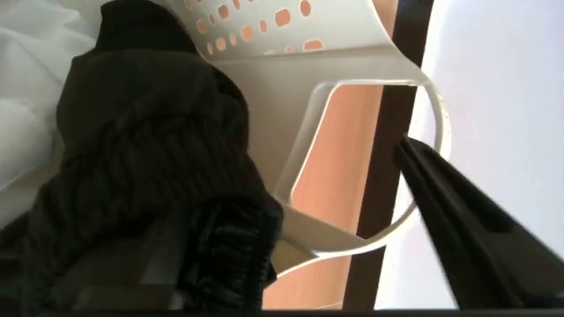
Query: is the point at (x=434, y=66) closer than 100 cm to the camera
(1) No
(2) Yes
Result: (2) Yes
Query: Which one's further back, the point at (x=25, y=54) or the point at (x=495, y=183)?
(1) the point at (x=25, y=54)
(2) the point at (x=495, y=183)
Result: (2) the point at (x=495, y=183)
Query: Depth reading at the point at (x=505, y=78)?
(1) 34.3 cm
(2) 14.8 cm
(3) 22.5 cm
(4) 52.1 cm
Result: (4) 52.1 cm
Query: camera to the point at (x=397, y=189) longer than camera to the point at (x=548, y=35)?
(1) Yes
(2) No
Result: (1) Yes
